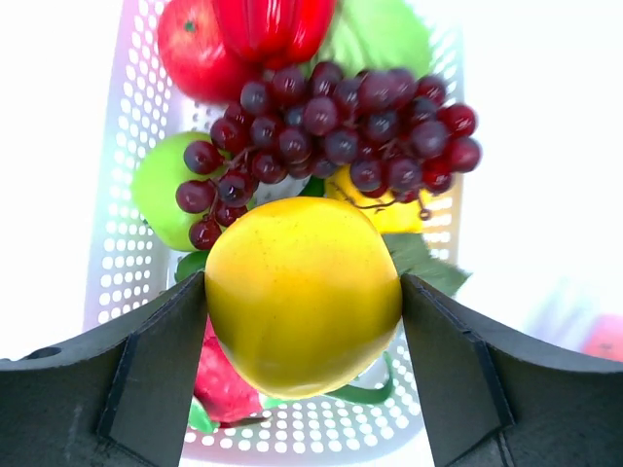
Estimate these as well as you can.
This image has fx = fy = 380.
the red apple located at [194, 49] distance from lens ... 250 mm
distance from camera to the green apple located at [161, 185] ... 235 mm
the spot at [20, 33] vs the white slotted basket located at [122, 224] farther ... the spot at [20, 33]
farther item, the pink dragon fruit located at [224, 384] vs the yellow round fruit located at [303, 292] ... the pink dragon fruit
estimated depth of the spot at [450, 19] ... 257 mm
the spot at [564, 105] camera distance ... 342 mm
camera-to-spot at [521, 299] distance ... 325 mm
